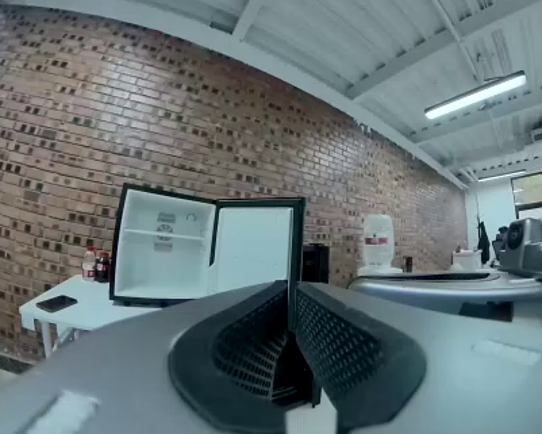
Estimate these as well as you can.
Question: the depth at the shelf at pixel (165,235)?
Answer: 0.96 metres

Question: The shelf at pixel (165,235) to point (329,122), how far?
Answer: 1.71 metres

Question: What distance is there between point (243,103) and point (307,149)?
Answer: 0.65 metres

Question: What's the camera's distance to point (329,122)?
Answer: 1.80 metres

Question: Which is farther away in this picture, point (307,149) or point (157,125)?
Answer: Point (307,149)

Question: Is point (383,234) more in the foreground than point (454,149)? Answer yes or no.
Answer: Yes

